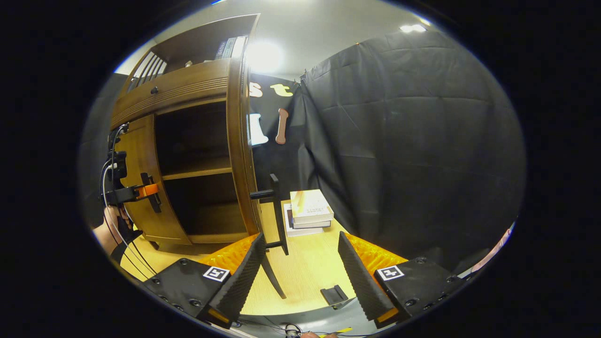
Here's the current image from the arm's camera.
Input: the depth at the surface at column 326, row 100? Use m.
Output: 1.089
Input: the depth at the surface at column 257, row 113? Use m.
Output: 1.048
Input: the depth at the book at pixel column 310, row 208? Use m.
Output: 0.647
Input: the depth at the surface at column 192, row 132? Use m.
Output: 0.556
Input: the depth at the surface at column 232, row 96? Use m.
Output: 0.094
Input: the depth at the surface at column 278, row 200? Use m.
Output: 0.167
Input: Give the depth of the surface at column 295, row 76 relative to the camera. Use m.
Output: 1.506
